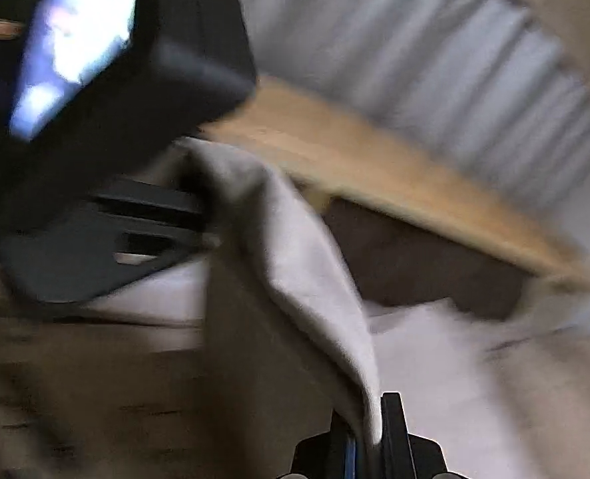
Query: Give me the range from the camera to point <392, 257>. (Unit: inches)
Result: 24.7in.
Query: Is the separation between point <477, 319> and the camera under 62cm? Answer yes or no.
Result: No.
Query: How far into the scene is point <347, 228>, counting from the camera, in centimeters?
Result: 55.7cm.
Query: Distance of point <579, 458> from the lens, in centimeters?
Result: 54.7cm.
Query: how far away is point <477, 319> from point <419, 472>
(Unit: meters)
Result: 0.853m.
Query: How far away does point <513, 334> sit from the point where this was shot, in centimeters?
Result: 88.5cm.
